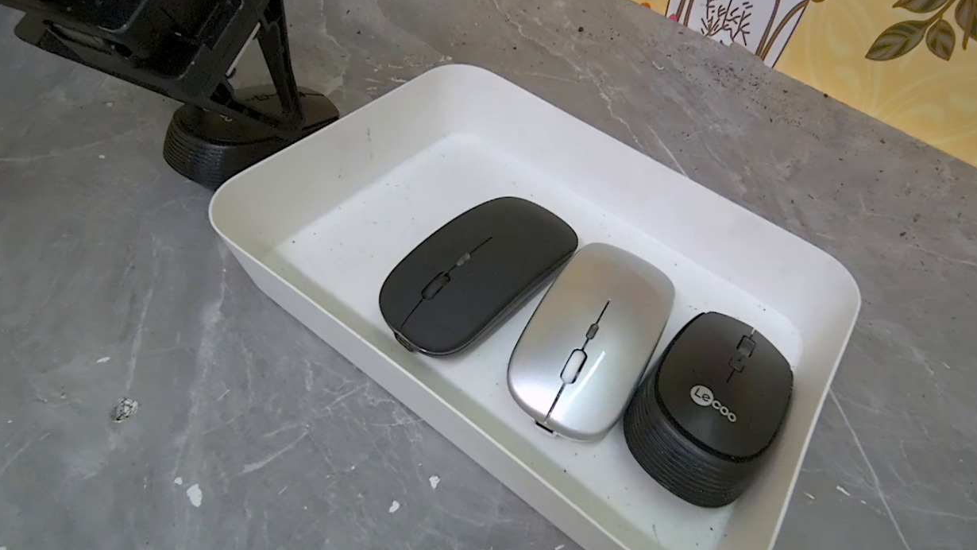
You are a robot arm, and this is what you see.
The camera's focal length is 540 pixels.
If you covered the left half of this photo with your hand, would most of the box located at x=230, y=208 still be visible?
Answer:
no
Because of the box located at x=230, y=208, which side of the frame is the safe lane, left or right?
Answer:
right
